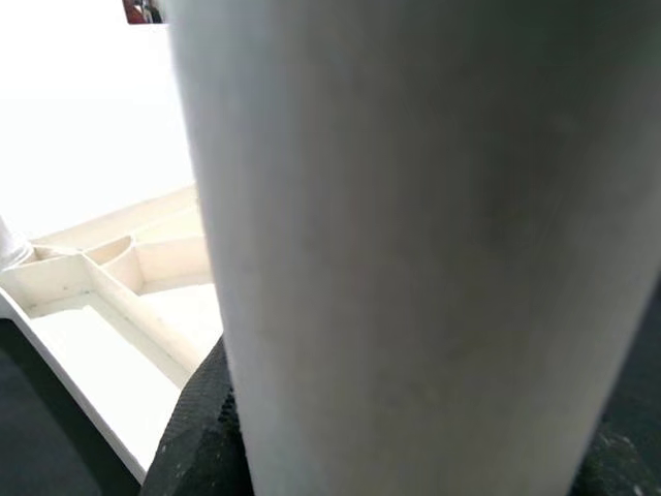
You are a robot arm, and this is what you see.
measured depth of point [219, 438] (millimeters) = 61
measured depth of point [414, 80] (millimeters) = 37
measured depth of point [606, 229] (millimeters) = 44
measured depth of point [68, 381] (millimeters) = 225
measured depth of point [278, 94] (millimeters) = 40
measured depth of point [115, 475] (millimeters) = 193
